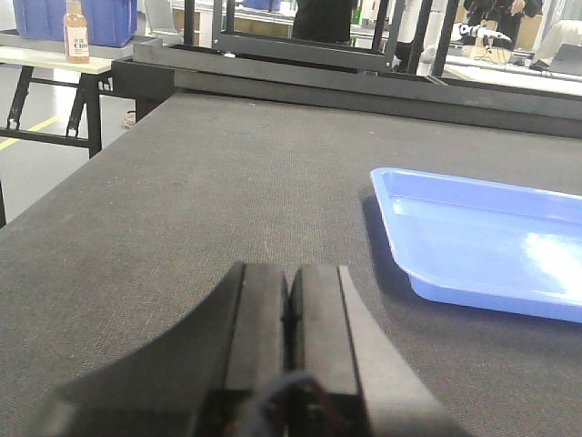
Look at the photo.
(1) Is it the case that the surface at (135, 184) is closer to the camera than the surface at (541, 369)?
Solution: No
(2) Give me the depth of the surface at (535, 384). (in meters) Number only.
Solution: 0.295
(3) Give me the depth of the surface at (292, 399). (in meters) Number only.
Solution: 0.078
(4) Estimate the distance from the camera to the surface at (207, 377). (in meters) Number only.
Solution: 0.067
